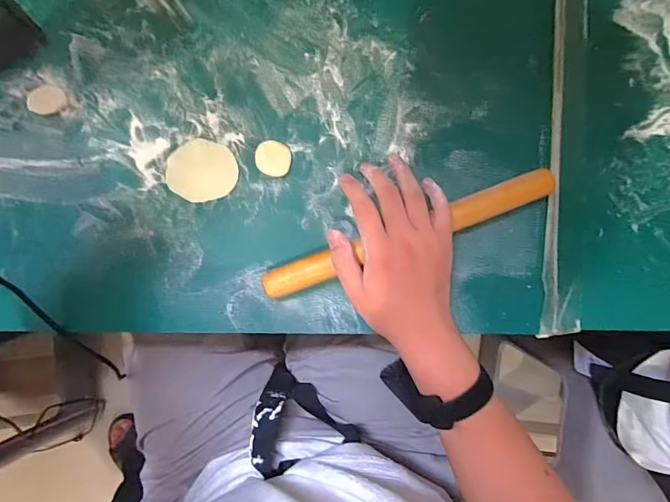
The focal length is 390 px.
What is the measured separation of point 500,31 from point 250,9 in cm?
25.1

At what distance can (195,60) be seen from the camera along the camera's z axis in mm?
389

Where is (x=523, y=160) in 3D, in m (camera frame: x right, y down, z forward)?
(0.192, -0.092, 0.397)

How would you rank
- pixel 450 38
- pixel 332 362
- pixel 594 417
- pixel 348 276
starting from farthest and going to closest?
pixel 594 417 > pixel 332 362 > pixel 450 38 > pixel 348 276

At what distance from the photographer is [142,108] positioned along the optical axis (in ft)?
1.276

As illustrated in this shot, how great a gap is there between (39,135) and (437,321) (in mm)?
428

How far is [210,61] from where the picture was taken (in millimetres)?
389

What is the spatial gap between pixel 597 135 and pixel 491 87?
0.120m

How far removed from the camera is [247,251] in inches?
15.53

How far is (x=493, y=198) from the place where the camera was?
1.252 feet

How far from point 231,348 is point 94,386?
75.7 centimetres

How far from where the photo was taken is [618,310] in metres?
0.395

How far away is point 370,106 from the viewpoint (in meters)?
0.392

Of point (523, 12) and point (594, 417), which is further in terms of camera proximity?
point (594, 417)

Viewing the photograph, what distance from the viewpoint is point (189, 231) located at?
0.391 meters

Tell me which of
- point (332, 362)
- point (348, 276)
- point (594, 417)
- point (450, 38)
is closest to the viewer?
point (348, 276)

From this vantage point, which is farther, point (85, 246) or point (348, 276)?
point (85, 246)

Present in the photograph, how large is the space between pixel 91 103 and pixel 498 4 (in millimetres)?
418

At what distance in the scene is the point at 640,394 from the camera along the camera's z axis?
58.2 centimetres

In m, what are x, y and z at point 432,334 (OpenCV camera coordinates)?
(0.086, 0.074, 0.345)

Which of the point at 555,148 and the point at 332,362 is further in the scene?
the point at 332,362

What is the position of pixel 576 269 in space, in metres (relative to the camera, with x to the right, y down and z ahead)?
(0.247, 0.019, 0.398)

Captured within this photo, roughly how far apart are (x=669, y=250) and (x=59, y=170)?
62.4 cm
